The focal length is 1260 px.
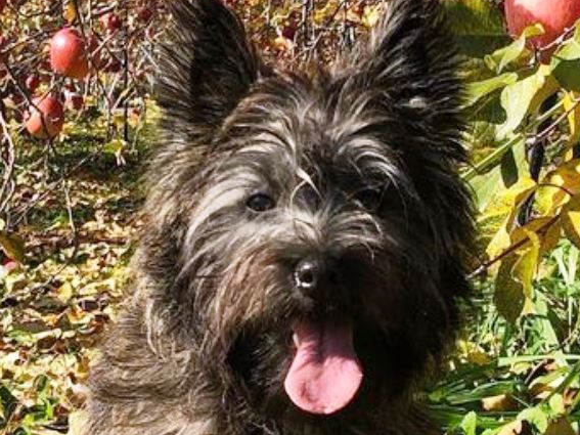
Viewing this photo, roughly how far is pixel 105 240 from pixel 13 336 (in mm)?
2983

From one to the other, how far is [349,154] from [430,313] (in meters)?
0.37

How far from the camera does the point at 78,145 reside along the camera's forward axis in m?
12.8

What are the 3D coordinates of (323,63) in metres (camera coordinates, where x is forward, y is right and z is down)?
(3.05, 0.08, -0.37)

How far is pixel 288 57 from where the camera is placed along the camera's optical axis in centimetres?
387

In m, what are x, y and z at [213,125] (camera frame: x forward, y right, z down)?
(2.73, -0.16, -0.20)

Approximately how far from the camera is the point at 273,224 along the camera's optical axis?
2.47 meters

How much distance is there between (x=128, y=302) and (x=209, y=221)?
548 millimetres

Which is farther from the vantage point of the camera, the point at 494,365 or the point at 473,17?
the point at 494,365

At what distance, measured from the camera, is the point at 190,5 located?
2672 mm

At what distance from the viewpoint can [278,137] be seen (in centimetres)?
261

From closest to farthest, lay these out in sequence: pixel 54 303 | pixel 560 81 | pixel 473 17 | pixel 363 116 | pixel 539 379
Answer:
pixel 560 81 < pixel 473 17 < pixel 363 116 < pixel 539 379 < pixel 54 303

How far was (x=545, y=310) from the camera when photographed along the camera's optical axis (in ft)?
14.3

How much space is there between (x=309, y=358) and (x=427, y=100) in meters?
0.65

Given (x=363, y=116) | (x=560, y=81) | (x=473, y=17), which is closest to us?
(x=560, y=81)

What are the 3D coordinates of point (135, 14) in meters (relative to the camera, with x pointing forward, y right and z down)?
(4.83, -0.58, -0.76)

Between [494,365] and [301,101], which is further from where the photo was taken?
[494,365]

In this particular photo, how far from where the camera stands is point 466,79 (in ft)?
7.62

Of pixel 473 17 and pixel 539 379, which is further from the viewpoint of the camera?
pixel 539 379

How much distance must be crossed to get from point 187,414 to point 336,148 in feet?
2.04

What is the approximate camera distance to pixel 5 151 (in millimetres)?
3722

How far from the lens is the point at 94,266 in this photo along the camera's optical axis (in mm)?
7965

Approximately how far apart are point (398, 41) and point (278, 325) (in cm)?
70
